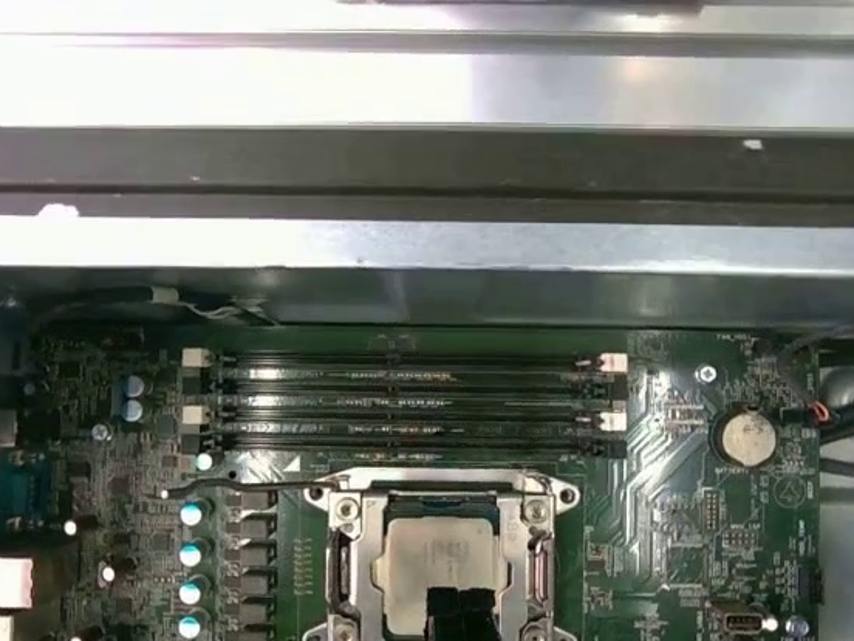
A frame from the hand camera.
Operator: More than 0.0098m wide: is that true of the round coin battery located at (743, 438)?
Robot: yes
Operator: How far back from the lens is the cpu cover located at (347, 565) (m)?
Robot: 0.224m
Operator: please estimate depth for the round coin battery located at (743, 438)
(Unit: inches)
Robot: 8.8in
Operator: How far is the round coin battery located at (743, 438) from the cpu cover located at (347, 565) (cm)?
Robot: 15.3cm
